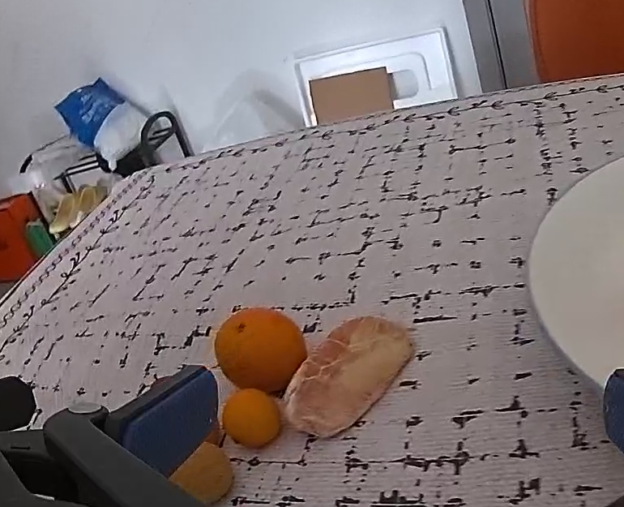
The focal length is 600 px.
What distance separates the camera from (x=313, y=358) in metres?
0.26

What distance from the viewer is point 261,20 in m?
1.75

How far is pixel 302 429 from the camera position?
24.0cm

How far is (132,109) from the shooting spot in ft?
6.37

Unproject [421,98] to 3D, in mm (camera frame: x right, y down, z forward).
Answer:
(315, -453, 1708)

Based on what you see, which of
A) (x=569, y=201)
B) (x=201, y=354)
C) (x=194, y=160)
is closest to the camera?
(x=569, y=201)

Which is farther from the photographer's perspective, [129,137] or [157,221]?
[129,137]

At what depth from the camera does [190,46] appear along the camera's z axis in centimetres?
185.5

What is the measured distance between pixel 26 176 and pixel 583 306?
6.995 ft

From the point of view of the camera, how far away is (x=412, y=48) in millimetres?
1641

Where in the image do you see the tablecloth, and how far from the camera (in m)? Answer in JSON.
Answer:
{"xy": [391, 211], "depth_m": 0.378}

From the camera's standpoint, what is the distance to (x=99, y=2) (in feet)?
6.03

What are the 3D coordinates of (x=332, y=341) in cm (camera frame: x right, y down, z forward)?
(0.9, 3.9, 26.3)

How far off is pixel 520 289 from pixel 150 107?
75.89 inches

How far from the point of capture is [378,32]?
1.67 meters

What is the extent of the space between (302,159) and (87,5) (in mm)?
1733

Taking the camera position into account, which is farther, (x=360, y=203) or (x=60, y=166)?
(x=60, y=166)

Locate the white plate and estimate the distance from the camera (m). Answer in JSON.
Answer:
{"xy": [561, 251], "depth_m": 0.240}

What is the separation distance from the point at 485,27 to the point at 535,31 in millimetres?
1044
